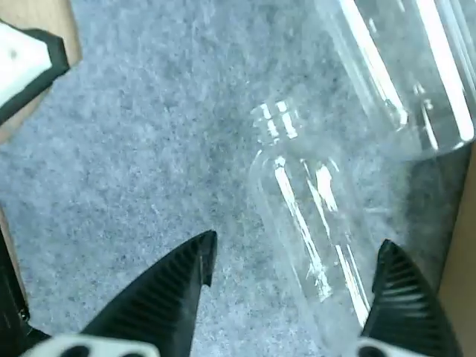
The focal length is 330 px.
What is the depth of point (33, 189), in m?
0.157
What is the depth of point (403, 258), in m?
0.106
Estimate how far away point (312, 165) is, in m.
0.158
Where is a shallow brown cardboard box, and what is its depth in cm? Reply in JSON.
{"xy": [458, 282], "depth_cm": 16.5}
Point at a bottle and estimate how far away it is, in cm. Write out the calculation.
Location: (309, 211)
Opposite edges: (272, 239), (360, 209)
Size in the image = √((360 - 272)² + (239 - 209)²) = 93 px
Actual size ≈ 4.6 cm
Distance = focal length × actual size / size in the image = 330 × 4.6 / 93 = 16.3 cm
